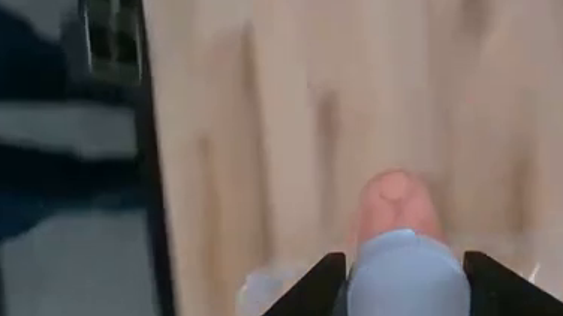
Please verify whether the lens is less than 40 cm from the surface at (524, 226). Yes or no?

Yes.

Of the surface at (508, 253) and the bottle at (400, 273), which lies nearer to the camera?

The bottle at (400, 273).

58 cm — is the surface at (360, 141) closer than that to the camera? Yes or no?

Yes.

What distance is the surface at (213, 270) from the camera at? In cm, please.

37.6 cm.

camera to the surface at (274, 282) distance pls
In cm, please.

35.1 cm.

the depth at the surface at (533, 50)? In cm, please.

26.6 cm.

Find the depth of the surface at (324, 81). In cm, please.

33.2 cm.

How far does the surface at (524, 226) sit from the bottle at (400, 273)? In cm, please.

21.3 cm.

